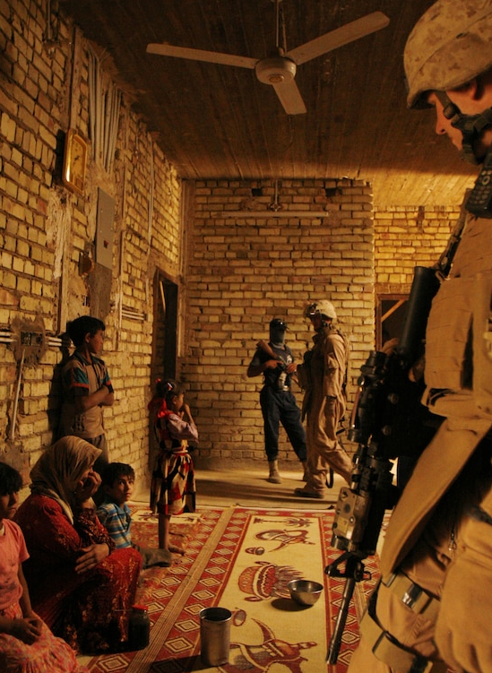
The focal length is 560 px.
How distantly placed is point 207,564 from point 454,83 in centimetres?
327

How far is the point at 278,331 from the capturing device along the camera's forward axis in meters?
6.68

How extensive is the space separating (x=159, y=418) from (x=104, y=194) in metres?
2.15

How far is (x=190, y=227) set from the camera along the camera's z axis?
7.74 meters

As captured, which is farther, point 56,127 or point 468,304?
point 56,127

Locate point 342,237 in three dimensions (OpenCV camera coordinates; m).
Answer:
(1.31, -1.35, 7.59)

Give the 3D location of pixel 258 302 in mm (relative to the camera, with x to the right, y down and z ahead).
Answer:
(170, -464, 7634)

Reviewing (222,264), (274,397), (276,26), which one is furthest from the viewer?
(222,264)

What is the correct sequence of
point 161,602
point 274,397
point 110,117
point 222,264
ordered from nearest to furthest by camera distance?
point 161,602 → point 110,117 → point 274,397 → point 222,264

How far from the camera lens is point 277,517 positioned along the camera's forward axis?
489 cm

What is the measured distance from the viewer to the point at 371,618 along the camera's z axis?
1.43 metres

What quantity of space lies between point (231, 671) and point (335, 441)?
3323 mm

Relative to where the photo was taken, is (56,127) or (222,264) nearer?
(56,127)

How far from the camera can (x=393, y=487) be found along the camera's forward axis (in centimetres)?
166

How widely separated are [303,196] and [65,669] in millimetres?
6536

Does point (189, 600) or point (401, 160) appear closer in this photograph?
point (189, 600)

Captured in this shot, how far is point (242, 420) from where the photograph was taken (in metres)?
7.47

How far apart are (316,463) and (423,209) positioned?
5420 millimetres

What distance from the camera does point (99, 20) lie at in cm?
419

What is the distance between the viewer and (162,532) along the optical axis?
12.5 feet

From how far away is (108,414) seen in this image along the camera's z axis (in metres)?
5.15

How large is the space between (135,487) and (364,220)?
4.53m

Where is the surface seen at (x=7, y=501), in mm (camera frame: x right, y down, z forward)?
(-903, 624, 2128)
